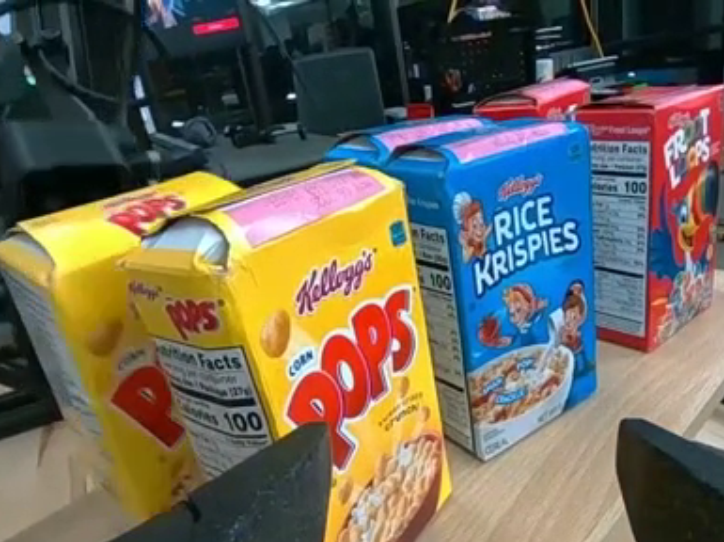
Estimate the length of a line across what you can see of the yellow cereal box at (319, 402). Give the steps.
Actual span: about 8.6 cm
Opposite edges: (196, 451), (428, 359)
Span in pixels = sqrt((428 - 196)^2 + (451 - 359)^2) = 250 px
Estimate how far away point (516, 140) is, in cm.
24.4
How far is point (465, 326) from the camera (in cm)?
24.9
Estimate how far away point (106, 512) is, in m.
0.268
